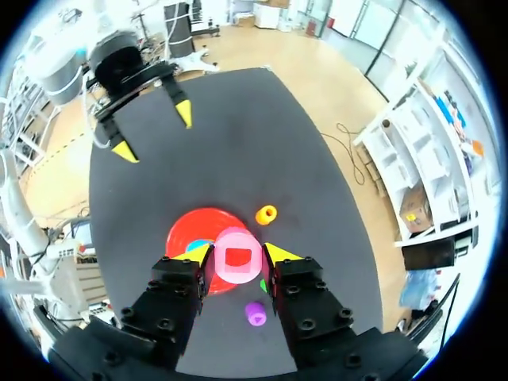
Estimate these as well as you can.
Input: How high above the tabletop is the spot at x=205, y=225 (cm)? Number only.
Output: 2.4
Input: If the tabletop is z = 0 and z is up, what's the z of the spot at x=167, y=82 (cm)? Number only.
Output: 20.7
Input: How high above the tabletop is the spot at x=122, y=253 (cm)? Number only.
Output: 0.0
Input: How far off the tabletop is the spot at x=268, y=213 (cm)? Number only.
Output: 4.4
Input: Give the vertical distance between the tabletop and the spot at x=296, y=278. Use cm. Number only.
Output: 25.8
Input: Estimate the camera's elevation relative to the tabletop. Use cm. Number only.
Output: 34.1
